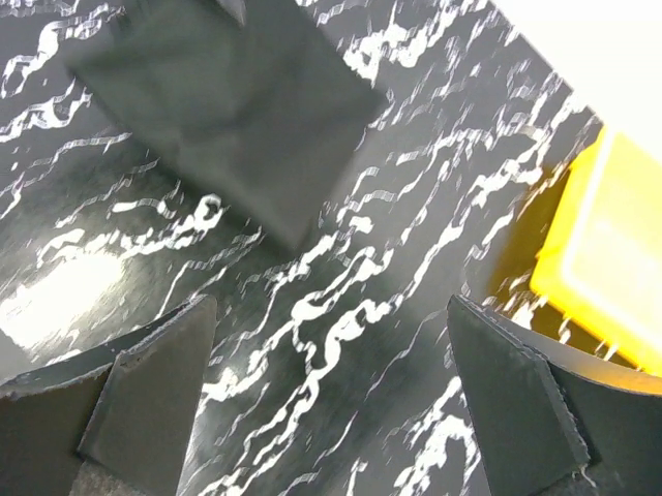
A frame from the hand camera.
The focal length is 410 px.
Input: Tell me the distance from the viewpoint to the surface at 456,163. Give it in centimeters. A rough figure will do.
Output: Around 48 cm
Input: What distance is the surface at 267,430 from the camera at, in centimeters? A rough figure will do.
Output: Around 34 cm
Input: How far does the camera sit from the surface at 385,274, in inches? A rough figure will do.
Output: Around 16 in
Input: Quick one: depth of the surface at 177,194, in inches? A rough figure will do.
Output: Around 15 in
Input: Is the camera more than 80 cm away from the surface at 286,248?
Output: No
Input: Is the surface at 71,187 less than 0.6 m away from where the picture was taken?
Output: Yes
